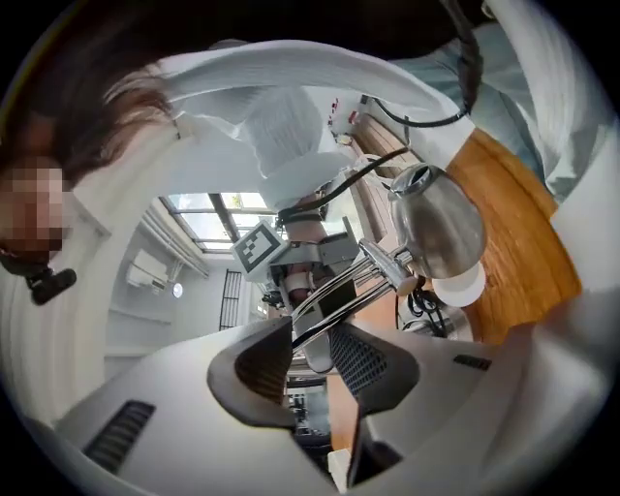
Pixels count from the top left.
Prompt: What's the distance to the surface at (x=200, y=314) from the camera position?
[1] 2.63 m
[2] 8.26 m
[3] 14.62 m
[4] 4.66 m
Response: 4

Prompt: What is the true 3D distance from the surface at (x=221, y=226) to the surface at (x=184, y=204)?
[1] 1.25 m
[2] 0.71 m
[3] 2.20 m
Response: 1

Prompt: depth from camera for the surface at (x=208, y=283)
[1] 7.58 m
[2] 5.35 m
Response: 2

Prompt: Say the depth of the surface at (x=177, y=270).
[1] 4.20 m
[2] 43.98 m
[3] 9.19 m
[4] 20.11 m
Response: 1

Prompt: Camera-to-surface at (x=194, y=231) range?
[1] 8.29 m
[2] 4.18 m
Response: 2

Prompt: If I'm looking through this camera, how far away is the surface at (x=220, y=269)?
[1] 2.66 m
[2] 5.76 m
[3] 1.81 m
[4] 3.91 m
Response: 2

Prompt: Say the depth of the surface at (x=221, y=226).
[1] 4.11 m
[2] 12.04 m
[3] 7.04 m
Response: 1

